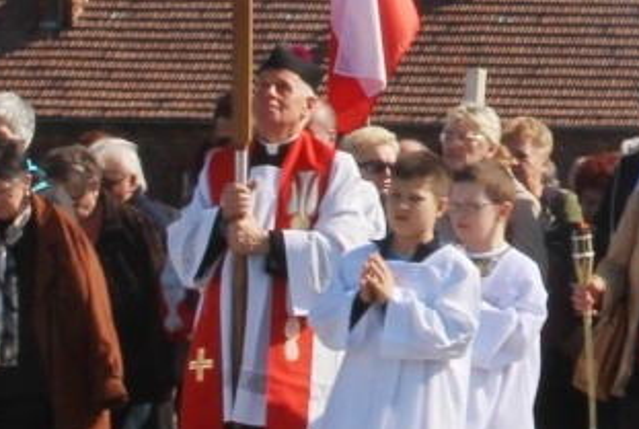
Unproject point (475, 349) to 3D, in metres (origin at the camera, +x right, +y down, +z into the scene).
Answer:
(0.54, 0.46, 10.46)

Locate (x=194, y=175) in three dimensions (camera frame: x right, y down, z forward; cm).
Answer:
(-53, -16, 1283)

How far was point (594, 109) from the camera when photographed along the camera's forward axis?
46184mm

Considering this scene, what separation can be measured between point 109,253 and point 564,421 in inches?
92.3

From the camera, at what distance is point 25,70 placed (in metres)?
51.0

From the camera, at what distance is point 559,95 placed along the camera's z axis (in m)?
46.9

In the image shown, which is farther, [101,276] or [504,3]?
[504,3]

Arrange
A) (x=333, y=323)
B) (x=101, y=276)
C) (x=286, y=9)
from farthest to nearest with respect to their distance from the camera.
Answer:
(x=286, y=9) → (x=101, y=276) → (x=333, y=323)

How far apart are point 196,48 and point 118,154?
35.8 metres

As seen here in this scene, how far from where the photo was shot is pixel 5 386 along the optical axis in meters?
11.8

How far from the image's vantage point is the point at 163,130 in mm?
47548

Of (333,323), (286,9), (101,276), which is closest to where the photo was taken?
(333,323)

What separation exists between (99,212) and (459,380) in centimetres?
288

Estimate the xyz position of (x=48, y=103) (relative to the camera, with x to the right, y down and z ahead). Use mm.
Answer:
(-4421, -1809, 49945)

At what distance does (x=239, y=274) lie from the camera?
35.8 feet

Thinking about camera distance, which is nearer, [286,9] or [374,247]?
[374,247]

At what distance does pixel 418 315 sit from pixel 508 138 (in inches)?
122

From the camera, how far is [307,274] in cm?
1087

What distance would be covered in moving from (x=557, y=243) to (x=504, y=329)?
247 centimetres

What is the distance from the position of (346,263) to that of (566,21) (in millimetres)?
38639

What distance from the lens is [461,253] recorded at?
33.2 ft

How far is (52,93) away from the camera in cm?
5019

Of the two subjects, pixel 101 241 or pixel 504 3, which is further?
pixel 504 3
